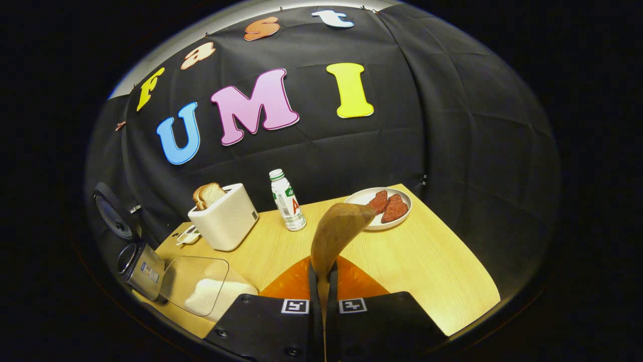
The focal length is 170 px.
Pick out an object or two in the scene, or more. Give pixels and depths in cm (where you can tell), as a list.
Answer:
- rice tub (206, 291)
- wooden spoon (335, 237): 9.4 cm

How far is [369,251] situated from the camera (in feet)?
1.032

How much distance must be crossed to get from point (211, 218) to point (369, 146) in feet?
2.179

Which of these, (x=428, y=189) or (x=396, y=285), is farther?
(x=428, y=189)

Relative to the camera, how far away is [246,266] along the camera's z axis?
33.5 cm

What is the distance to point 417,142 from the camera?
67.6 cm

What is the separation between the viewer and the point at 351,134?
2.109 feet

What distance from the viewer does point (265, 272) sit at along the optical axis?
1.017 ft

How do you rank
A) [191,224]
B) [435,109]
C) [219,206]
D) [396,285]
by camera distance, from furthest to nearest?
[191,224], [435,109], [219,206], [396,285]

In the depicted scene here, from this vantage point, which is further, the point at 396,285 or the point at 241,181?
the point at 241,181

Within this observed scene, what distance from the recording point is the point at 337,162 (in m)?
0.681

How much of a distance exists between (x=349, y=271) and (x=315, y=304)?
0.043 meters

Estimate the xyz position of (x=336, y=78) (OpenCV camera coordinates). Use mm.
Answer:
(58, -511, 547)

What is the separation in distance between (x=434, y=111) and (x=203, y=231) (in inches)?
41.92

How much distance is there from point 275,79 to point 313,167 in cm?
48.1

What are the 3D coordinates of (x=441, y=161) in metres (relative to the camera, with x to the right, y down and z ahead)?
(0.586, -0.129, 0.630)

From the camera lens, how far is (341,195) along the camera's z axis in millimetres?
737

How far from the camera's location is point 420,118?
63.3 centimetres
